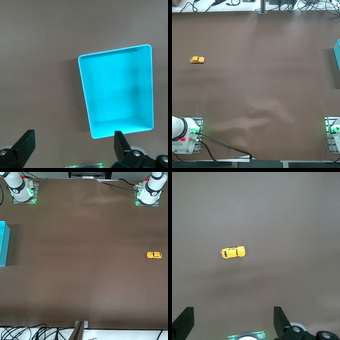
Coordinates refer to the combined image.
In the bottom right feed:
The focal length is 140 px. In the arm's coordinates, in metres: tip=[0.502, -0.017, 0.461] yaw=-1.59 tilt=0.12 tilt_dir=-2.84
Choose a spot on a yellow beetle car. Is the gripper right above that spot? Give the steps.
Yellow beetle car: at (232, 252)
Going straight down, the gripper lands at: (236, 251)
Offset right in the image ≈ -0.016 m
Offset up in the image ≈ -0.004 m
Image right, in the arm's axes = (cos(yaw), sin(yaw)) = (cos(-1.59), sin(-1.59)) = (-0.019, -1.000)
Image up, in the arm's axes = (-sin(yaw), cos(yaw)) = (1.000, -0.019)
Move = offset right × image right + offset up × image up = -0.016 × (-0.019, -1.000) + (-0.004) × (1.000, -0.019) = (-0.004, 0.016) m
Target = tip + move = (0.502, -0.017) + (-0.004, 0.016) = (0.498, -0.001) m
Length of the move = √((-0.004)² + 0.016²) = 0.016 m
Lined up (within 0.02 m)? 0.016 < 0.02, so yes
